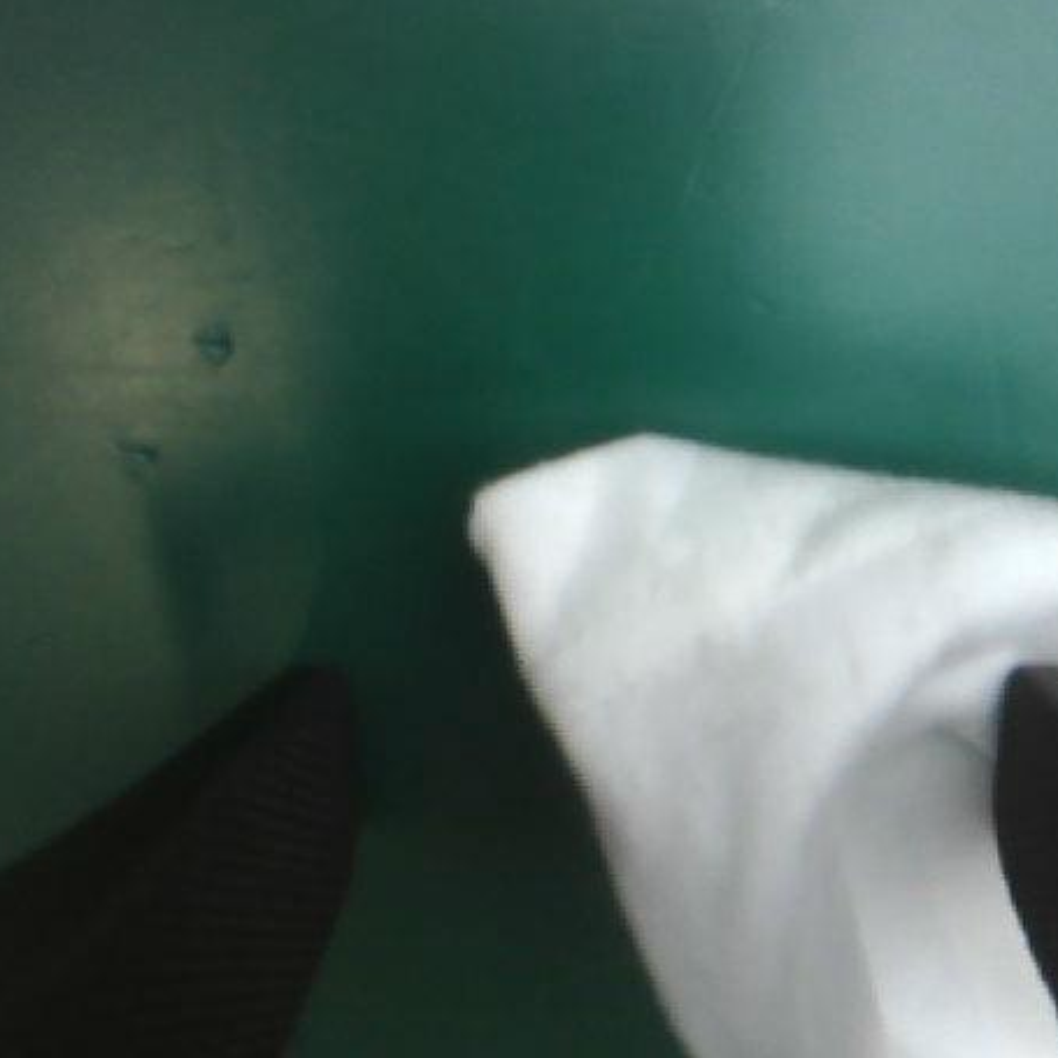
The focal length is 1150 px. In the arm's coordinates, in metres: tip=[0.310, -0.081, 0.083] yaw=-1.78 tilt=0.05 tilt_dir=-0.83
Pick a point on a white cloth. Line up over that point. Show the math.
White cloth: at (768, 649)
Spot straight below the gripper: (688, 744)
Offset right in the picture ≈ 0.008 m
Offset up in the picture ≈ 0.012 m
Picture right, in the arm's axes = (cos(yaw), sin(yaw)) = (cos(-1.78), sin(-1.78)) = (-0.208, -0.978)
Picture up, in the arm's axes = (-sin(yaw), cos(yaw)) = (0.978, -0.208)
Move = offset right × picture right + offset up × picture up = 0.008 × (-0.208, -0.978) + 0.012 × (0.978, -0.208) = (0.010, -0.010) m
New position = tip + move = (0.310, -0.081) + (0.010, -0.010) = (0.320, -0.091) m
Distance to move = √(0.010² + (-0.010)²) = 0.014 m
Lined up already (within 0.02 m)? 0.014 < 0.02, so yes
